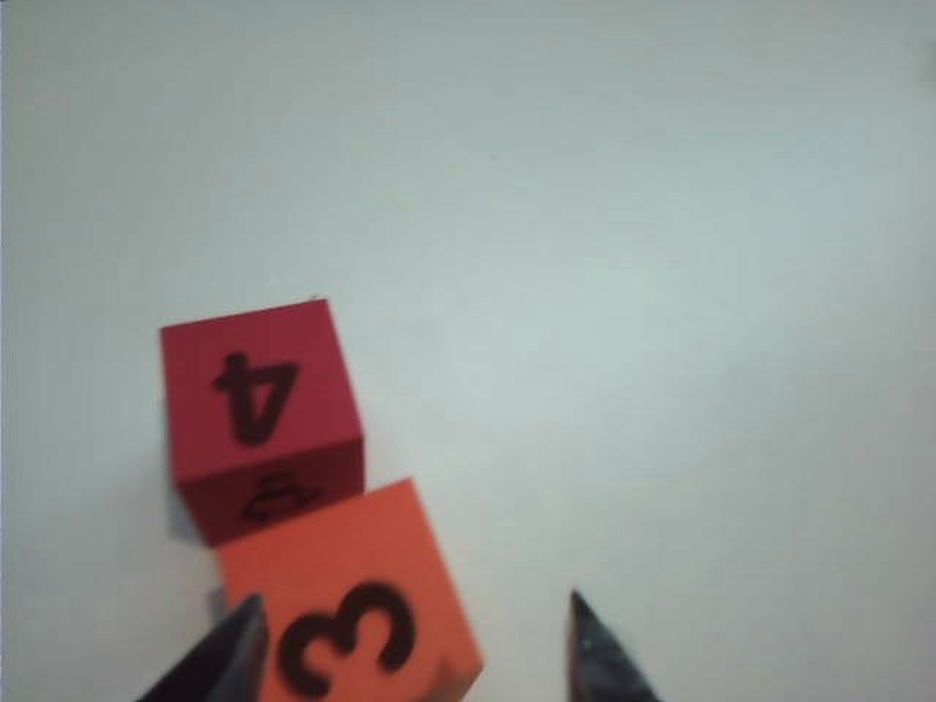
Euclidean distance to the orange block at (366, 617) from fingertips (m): 0.069
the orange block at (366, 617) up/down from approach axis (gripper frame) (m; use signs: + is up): -0.052
